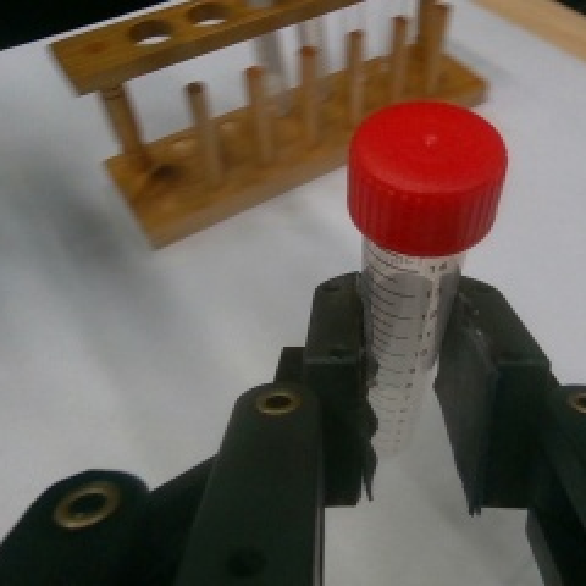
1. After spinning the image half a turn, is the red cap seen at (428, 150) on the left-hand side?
Yes
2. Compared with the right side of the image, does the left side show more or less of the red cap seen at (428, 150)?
Less
